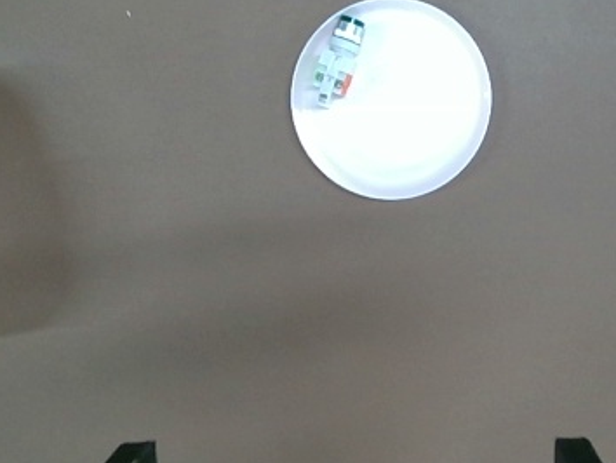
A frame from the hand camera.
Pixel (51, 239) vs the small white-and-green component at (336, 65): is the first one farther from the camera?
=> yes
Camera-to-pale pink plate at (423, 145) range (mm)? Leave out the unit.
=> 623
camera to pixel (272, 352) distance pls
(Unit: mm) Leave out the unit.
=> 688
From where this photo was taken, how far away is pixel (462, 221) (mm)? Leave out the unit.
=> 637
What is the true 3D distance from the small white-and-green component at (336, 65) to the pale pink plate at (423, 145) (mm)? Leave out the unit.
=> 110
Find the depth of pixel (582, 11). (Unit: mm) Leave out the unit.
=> 585
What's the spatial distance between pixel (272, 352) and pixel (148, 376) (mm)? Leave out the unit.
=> 129
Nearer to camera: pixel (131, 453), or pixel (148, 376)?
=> pixel (131, 453)
